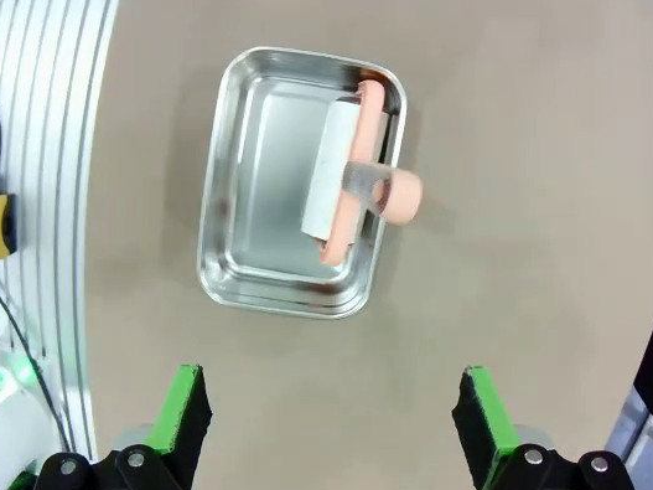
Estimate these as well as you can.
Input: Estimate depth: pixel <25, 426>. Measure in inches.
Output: 19.6 inches
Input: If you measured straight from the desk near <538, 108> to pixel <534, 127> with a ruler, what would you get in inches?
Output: 0.7 inches
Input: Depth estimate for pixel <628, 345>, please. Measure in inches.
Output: 16.1 inches
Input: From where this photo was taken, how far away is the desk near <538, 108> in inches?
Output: 13.9 inches
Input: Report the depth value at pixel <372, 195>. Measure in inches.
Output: 8.4 inches
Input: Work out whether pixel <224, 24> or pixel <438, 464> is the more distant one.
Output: pixel <438, 464>
